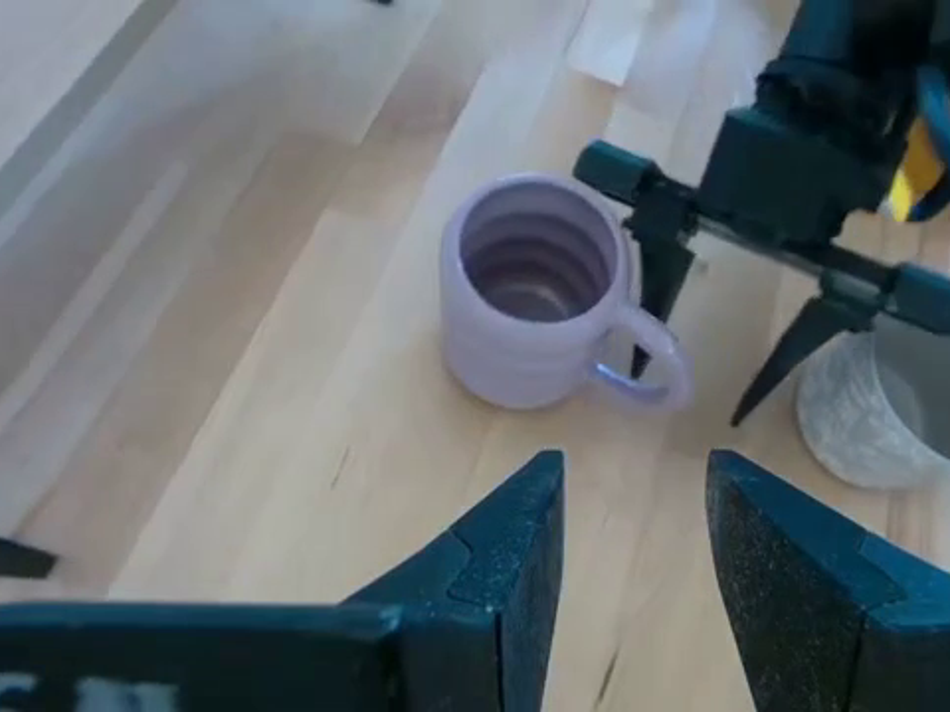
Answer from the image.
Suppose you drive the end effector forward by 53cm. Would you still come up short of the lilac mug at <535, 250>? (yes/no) no
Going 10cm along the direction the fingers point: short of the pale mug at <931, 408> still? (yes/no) yes
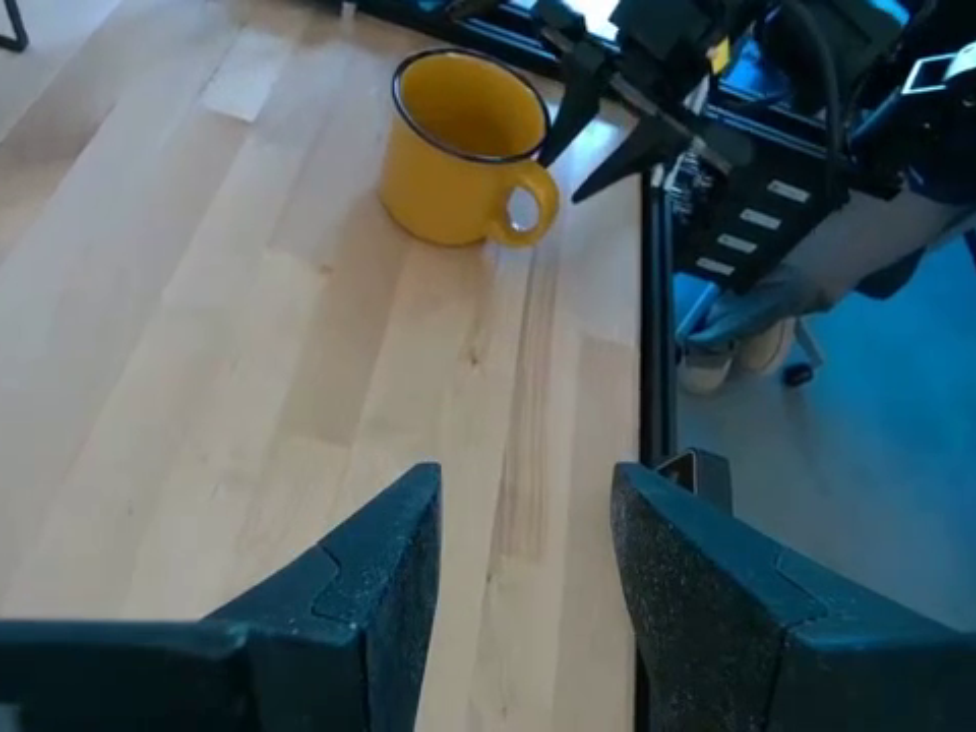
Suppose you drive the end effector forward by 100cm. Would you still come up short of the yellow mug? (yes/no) no
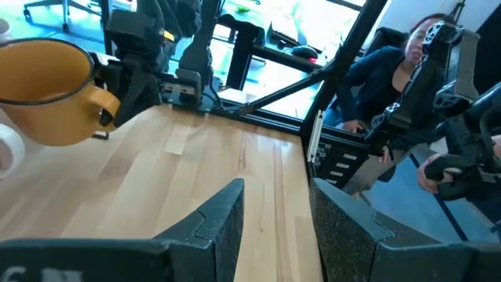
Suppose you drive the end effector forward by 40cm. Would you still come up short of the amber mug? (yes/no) no
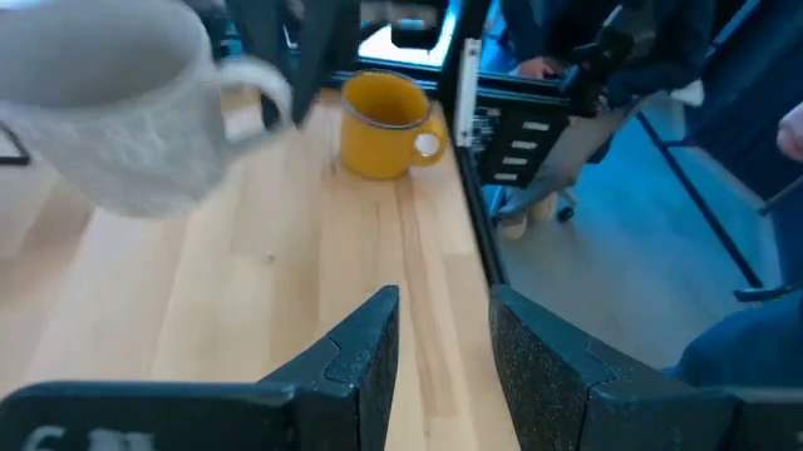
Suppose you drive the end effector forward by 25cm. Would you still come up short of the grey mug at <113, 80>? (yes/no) no
